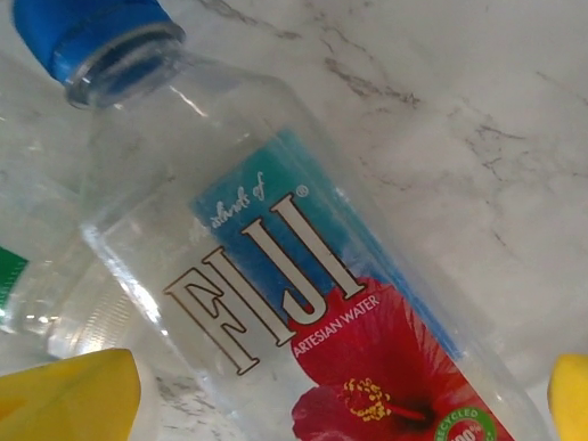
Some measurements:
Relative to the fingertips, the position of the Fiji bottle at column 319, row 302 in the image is higher.
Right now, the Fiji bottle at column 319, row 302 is 0.7 inches from the gripper tips.
